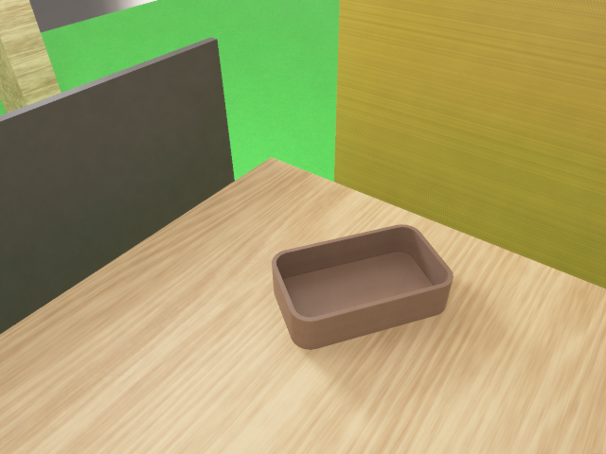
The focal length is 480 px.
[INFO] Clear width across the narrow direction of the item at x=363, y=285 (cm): 13.2
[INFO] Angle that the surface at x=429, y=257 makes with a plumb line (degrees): 1
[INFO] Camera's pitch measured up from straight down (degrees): 51
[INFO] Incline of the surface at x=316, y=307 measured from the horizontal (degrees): 0
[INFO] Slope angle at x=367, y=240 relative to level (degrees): 90
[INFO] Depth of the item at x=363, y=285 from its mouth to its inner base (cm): 5.3
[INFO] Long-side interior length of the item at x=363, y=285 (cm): 22.9
